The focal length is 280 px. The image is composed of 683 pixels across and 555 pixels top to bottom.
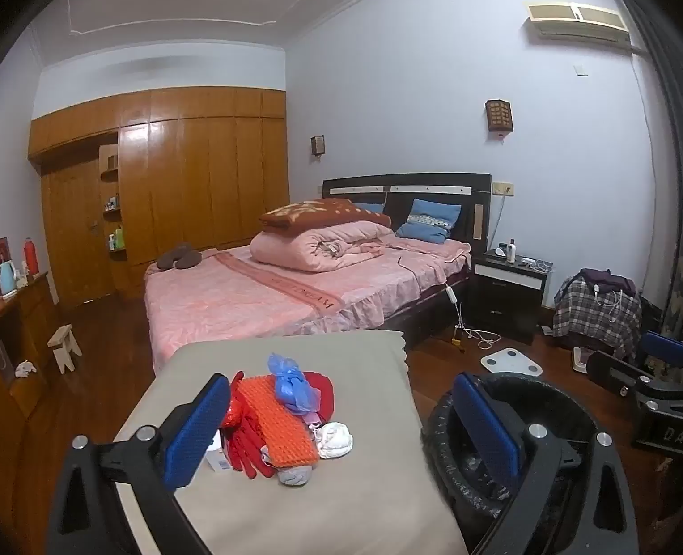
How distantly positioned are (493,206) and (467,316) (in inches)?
32.36

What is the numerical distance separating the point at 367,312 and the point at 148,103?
340.1 cm

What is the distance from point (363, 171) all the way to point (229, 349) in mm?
2410

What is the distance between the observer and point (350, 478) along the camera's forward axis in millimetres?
300

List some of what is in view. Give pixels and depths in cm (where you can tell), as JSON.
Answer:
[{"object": "orange mat", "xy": [277, 422], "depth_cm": 33.5}, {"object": "grey wad", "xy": [295, 475], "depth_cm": 27.5}, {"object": "table", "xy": [351, 505], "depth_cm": 25.7}, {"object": "blue bag", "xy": [293, 387], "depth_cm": 36.8}, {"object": "white wad", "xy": [336, 439], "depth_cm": 34.0}, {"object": "red wrapper", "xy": [232, 416]}]

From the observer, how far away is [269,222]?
151.5 cm

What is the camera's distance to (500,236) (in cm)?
173.8

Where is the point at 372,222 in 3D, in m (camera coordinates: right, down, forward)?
(0.188, -0.329, 1.626)

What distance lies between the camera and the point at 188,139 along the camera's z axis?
262.4 cm

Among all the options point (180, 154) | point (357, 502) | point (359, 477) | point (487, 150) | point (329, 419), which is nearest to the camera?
point (357, 502)

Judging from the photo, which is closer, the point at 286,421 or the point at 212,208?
the point at 286,421

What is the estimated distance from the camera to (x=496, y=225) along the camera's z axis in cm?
174.2

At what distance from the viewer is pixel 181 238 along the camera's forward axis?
2.878 meters

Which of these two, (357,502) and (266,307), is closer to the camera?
(357,502)

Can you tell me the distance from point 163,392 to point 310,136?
334.1cm

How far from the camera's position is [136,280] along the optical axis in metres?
2.568

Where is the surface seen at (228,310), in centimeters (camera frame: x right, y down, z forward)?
(-44.5, 12.6, 101.4)

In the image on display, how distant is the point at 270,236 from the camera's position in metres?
1.559
